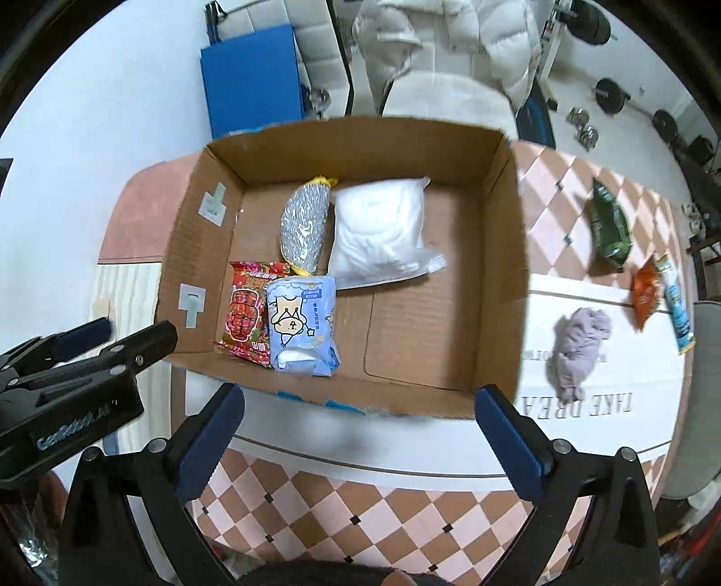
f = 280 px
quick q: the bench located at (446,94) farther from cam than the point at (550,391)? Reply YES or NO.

YES.

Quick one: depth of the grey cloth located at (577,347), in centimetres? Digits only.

23.7

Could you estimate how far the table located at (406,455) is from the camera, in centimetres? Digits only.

28.0

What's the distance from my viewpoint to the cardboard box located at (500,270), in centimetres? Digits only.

23.3

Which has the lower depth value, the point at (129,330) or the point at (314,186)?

point at (314,186)

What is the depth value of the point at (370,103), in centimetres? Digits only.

89.4

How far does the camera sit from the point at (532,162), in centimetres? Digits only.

30.3

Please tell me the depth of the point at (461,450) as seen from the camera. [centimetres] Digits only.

27.1

